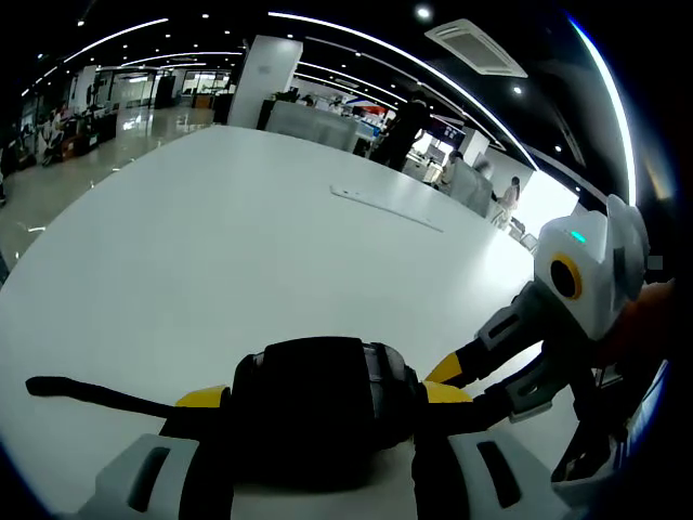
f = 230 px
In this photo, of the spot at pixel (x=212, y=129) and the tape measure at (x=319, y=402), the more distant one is the spot at pixel (x=212, y=129).
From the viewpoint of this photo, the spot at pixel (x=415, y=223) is 46.8 centimetres away.
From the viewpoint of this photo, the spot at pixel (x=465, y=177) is 124.7 centimetres away.
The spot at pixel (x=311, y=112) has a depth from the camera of 97.2 centimetres.
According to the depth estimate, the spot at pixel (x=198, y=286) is 17.2 centimetres from the camera.
